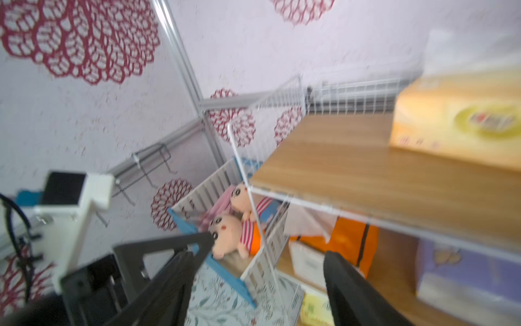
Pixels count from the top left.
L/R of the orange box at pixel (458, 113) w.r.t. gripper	right
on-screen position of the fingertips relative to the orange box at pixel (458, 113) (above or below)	below
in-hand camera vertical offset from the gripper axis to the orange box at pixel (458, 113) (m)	up 0.052
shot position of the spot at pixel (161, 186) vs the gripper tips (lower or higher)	higher
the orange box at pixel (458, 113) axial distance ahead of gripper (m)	0.091
